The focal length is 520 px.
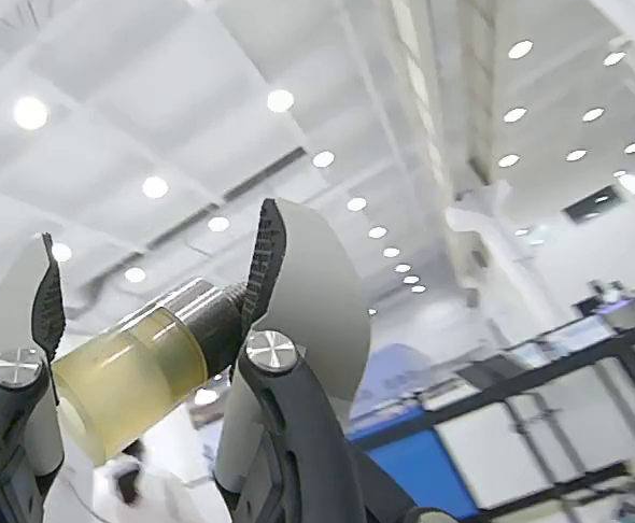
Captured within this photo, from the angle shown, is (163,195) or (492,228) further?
(492,228)

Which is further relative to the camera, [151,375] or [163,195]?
[163,195]

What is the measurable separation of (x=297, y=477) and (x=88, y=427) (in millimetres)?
51

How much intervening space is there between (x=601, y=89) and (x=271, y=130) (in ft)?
11.453

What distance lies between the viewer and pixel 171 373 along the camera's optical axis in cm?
11.2

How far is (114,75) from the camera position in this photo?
12.624ft

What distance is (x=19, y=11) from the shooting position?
3.025m

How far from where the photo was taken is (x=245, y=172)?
18.669 ft

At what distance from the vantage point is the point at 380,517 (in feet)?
0.267

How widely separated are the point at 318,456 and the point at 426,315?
23.069ft

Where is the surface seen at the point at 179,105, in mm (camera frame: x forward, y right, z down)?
(4476, -1257, -1354)

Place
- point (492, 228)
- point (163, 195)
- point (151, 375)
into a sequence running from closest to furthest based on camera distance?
point (151, 375), point (163, 195), point (492, 228)

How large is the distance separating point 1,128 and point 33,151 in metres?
0.365

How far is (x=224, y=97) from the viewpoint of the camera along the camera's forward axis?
15.416ft

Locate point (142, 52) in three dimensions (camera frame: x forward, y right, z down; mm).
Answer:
(3835, -1375, -1623)

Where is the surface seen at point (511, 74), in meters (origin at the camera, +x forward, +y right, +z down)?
(5.723, 1.858, -1.819)

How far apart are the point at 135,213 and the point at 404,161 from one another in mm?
3415

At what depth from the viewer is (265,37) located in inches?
174.31

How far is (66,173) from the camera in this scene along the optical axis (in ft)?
14.070

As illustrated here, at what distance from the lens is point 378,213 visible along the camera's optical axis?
7104 mm

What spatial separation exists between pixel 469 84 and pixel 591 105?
131.2 cm

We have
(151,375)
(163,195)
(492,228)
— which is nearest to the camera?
(151,375)
